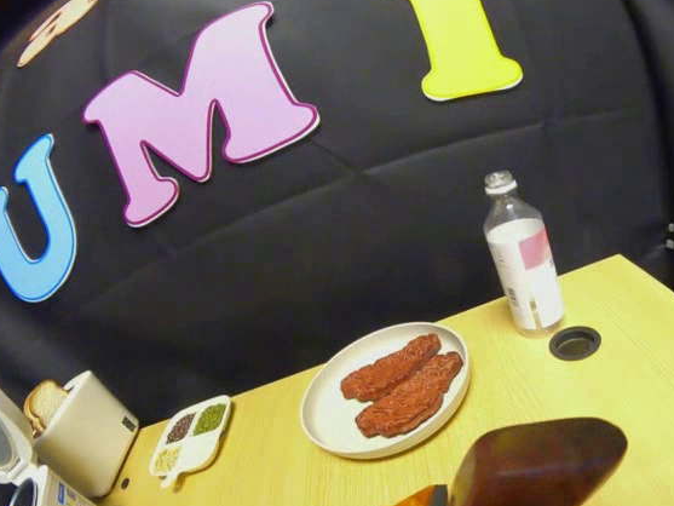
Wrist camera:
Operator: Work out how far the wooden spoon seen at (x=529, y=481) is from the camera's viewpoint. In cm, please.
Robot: Approximately 5.1 centimeters.
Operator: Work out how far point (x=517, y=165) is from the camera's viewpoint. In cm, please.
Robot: Approximately 55.4 centimeters.
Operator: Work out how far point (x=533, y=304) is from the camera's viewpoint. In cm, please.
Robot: Approximately 35.3 centimeters.
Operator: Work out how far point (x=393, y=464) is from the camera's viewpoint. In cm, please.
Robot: Approximately 29.5 centimeters.
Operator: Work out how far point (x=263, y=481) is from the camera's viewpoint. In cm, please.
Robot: Approximately 35.2 centimeters.
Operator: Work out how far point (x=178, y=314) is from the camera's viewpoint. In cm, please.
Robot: Approximately 64.0 centimeters.
